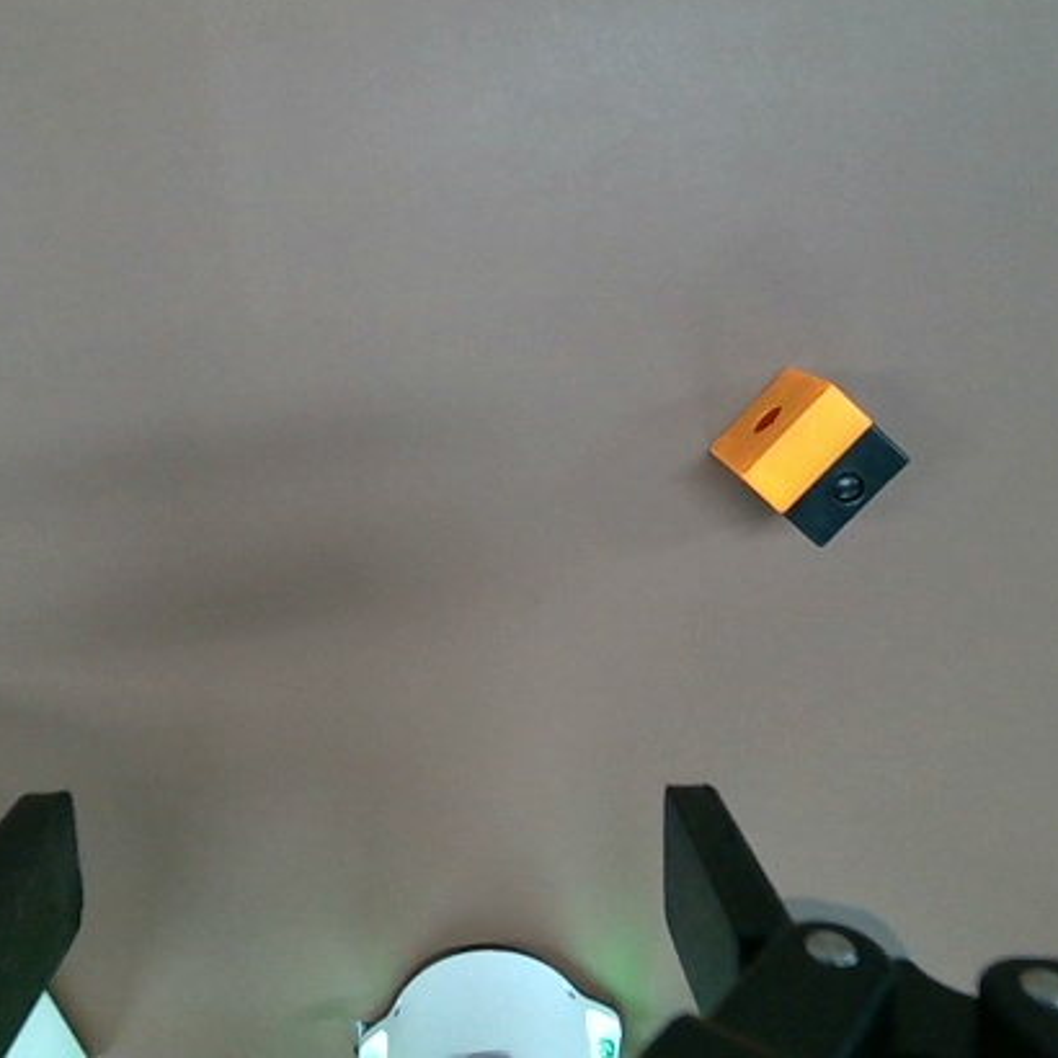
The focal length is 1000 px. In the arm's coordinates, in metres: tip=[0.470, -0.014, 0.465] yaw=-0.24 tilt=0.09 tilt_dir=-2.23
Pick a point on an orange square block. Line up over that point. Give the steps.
Orange square block: pixel (803, 452)
Going straight down, the gripper lands at: (439, 391)
Error right in the picture ~ 0.203 m
Error up in the picture ~ -0.025 m
Picture right, in the arm's axes = (cos(yaw), sin(yaw)) = (cos(-0.24), sin(-0.24)) = (0.971, -0.238)
Picture up, in the arm's axes = (-sin(yaw), cos(yaw)) = (0.238, 0.971)
Move = error right * picture right + error up * picture up = 0.203 * (0.971, -0.238) + (-0.025) * (0.238, 0.971) = (0.191, -0.073) m
New position = tip + move = (0.470, -0.014) + (0.191, -0.073) = (0.661, -0.087) m
Distance to move = sqrt(0.191**2 + (-0.073)**2) = 0.204 m
Lined up before the move (within 0.02 m)? 0.204 >= 0.02, so no
